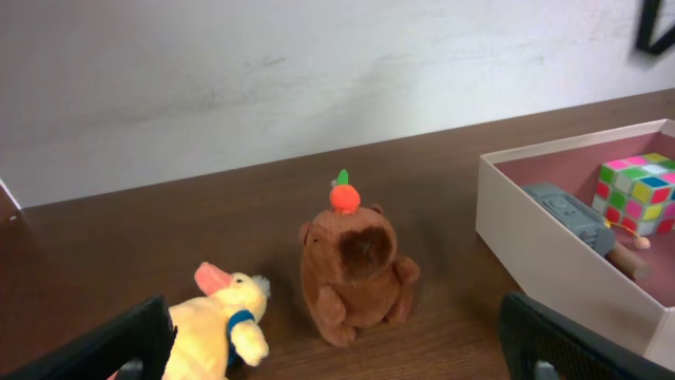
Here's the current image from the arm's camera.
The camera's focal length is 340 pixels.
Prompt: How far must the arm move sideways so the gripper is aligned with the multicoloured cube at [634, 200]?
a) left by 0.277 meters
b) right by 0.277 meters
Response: b) right by 0.277 meters

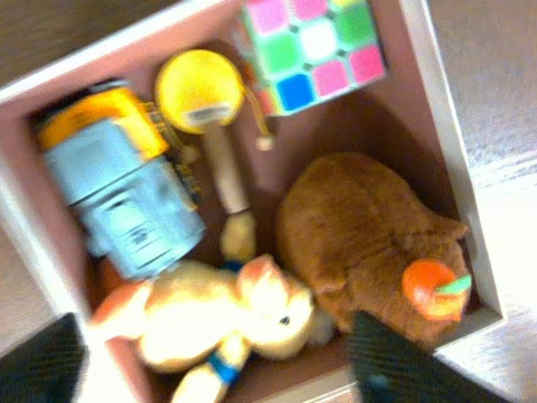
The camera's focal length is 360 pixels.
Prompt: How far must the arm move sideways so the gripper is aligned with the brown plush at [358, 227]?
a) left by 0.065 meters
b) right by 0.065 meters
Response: b) right by 0.065 meters

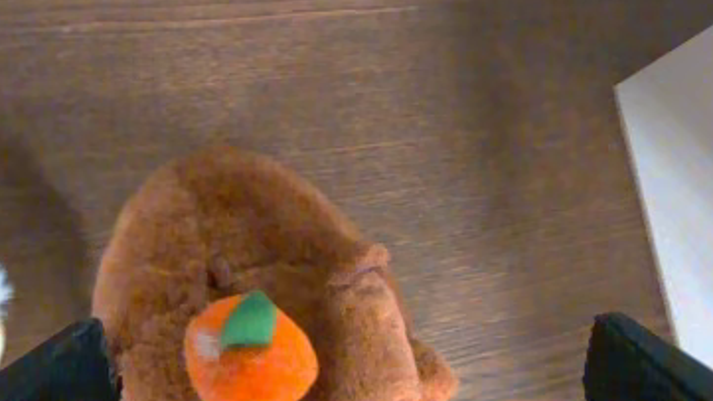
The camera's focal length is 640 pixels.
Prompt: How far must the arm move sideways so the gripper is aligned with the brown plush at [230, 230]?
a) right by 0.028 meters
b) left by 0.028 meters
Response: b) left by 0.028 meters

